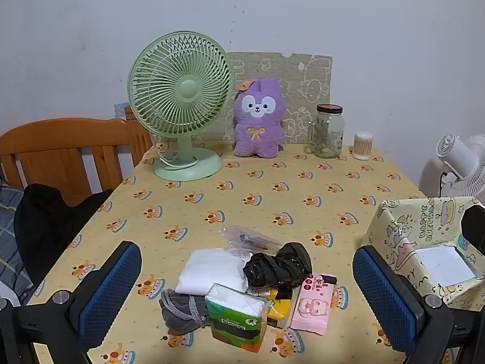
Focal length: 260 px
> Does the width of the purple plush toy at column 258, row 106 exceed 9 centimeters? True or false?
True
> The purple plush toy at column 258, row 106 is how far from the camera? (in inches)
About 26.2 inches
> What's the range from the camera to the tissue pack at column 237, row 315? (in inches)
About 7.7 inches
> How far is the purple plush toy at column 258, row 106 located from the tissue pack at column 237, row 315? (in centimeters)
About 55.7 centimeters
